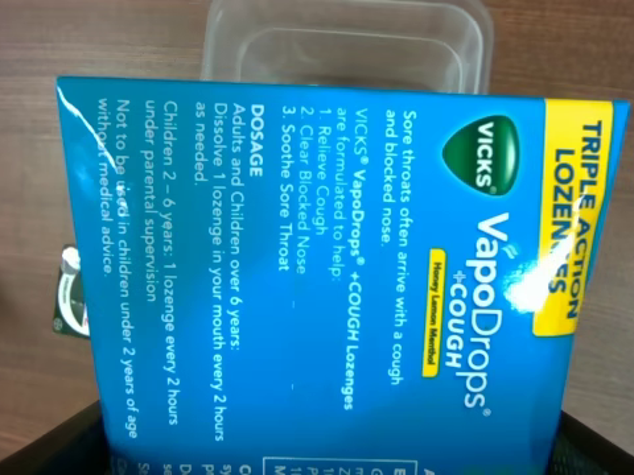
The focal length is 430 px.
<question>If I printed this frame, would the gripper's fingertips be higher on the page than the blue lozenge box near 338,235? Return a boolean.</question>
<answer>false</answer>
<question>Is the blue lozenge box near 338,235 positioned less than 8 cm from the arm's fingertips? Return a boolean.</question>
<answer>true</answer>
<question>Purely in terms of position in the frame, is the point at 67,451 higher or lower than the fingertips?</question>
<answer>lower</answer>
